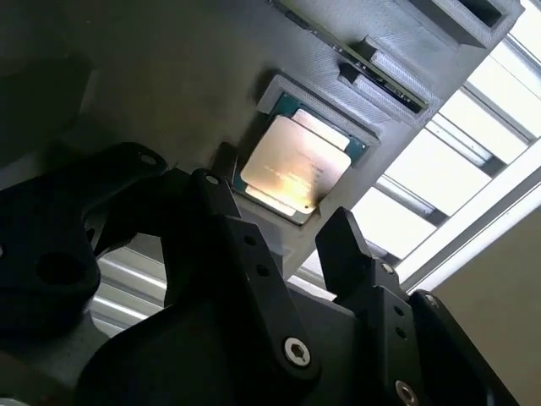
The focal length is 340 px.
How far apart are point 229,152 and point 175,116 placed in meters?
0.031

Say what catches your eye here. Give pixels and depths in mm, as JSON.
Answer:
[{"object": "grey plastic tray", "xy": [170, 76], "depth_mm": 149}]

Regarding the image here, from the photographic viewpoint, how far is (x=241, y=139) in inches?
6.46

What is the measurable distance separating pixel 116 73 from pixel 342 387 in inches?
5.93

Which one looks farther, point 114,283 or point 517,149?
point 114,283

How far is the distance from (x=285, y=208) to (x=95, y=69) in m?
0.108

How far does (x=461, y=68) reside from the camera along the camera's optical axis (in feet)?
0.476

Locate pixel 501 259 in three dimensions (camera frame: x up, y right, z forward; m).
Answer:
(-0.040, 0.164, 0.234)

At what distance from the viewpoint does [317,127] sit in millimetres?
148

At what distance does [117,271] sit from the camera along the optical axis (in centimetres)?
22.1

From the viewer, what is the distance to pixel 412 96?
0.128 metres

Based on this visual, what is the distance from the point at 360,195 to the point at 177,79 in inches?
4.25

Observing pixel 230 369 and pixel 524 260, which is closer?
pixel 230 369

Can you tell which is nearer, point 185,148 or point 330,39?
point 330,39

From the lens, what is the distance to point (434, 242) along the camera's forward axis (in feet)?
0.676

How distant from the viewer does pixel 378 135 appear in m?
0.161

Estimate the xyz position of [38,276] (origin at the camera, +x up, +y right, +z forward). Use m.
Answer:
(-0.013, -0.040, 0.057)

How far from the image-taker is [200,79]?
0.150m
